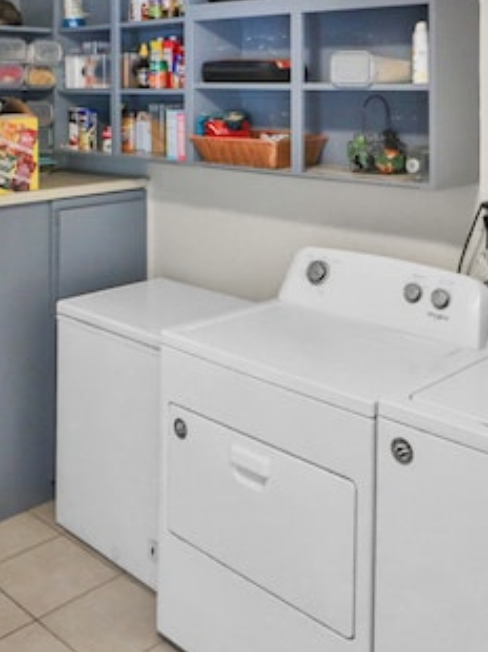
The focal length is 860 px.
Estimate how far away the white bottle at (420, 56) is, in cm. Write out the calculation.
Opposite edges: (420, 20), (420, 84)
Real size ≈ 18.4 cm
Apparent size = 84 − 20 = 64 px
Depth = focal length × real size / apparent size = 860 × 18.4 / 64 = 247.2 cm
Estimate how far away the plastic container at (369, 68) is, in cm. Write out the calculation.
Opposite edges: (328, 68), (411, 68)
Real size ≈ 24.9 cm
Apparent size = 411 − 328 = 83 px
Depth = focal length × real size / apparent size = 860 × 24.9 / 83 = 258.0 cm
